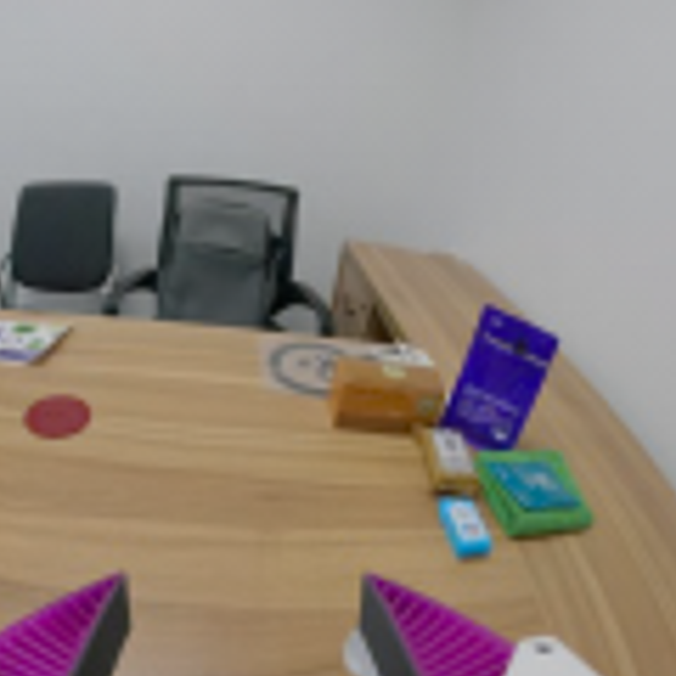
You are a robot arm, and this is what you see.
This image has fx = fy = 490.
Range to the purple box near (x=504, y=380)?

67 cm

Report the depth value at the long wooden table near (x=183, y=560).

42 cm

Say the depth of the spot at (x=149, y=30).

146 cm

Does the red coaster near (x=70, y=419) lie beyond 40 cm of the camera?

yes

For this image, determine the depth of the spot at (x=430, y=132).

184 cm

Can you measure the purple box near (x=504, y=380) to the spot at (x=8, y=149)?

191 cm

